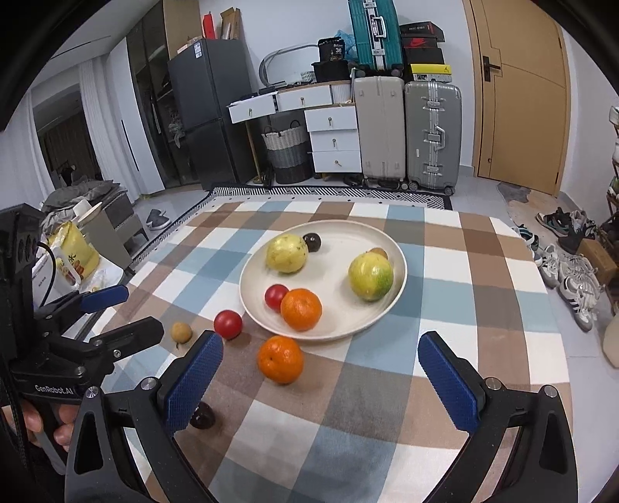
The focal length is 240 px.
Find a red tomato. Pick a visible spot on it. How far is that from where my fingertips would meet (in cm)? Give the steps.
Where the fingertips would meet: at (322, 333), depth ≈ 12.9 cm
Red tomato: at (276, 292), depth ≈ 24.8 cm
Ahead = object depth - fingertip depth = 24.8 - 12.9 = 11.9 cm
Right of the fingertips ≈ -4.8 cm
Down from the fingertips ≈ -1.1 cm
Distance = √(ahead² + right² + down²) = √(11.9² + (-4.8)² + (-1.1)²) = 12.9 cm
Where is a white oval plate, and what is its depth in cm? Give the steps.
Location: (323, 274)
Opposite edges: (239, 288), (407, 272)
Span in pixels = √((407 - 239)² + (288 - 272)²) = 169 px
Physical span ≈ 19.1 cm
Distance = focal length × physical span / span in pixels = 240 × 19.1 / 169 = 27.1 cm
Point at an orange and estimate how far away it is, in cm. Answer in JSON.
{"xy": [280, 355], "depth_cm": 18.3}
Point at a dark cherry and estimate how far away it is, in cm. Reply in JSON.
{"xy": [312, 240], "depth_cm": 32.1}
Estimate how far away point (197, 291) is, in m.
0.310
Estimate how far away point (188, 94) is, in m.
1.390
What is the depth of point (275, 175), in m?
1.789
